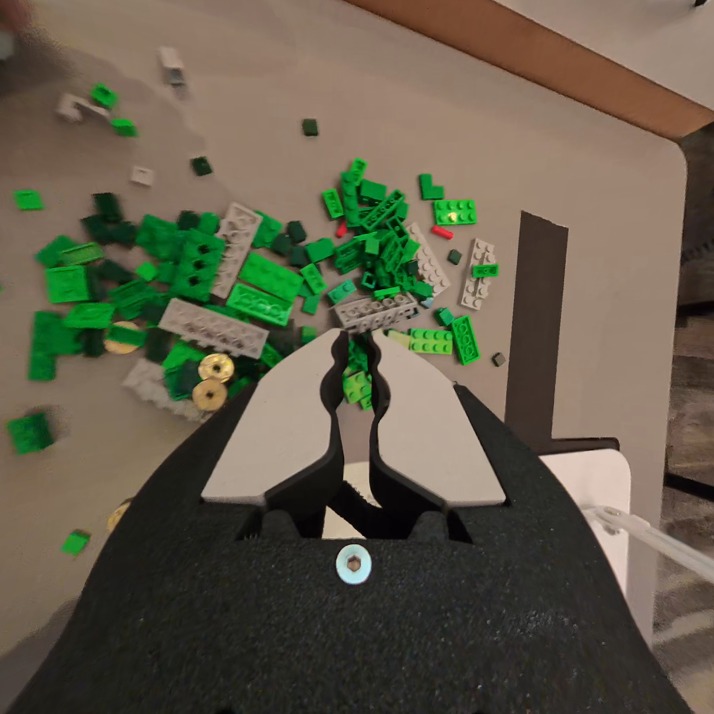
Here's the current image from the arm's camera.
Along the camera's viewing axis, pixel (652, 459) is 27.6 cm out.
Relative to the camera, pixel (173, 647) sits at a depth of 4.1 cm.
Of pixel (197, 370) and pixel (339, 353), the camera is closer to pixel (339, 353).
